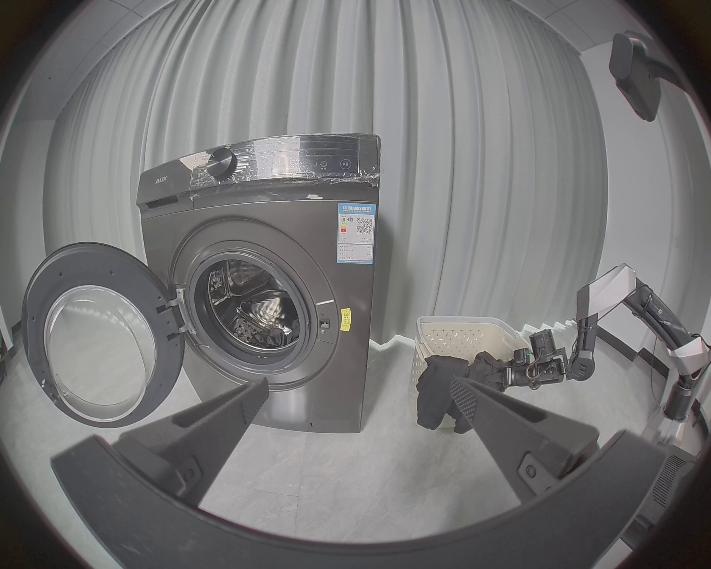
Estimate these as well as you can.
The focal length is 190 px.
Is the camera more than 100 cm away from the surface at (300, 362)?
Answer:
no
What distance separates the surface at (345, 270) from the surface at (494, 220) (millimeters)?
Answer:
Looks like 981 mm.
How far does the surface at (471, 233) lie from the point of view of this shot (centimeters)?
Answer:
It's about 87.2 cm away.
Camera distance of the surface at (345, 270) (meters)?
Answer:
It's 0.368 m away.
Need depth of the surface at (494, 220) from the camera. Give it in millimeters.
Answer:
Roughly 877 mm from the viewpoint.
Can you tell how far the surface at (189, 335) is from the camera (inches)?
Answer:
Close to 17.1 in.
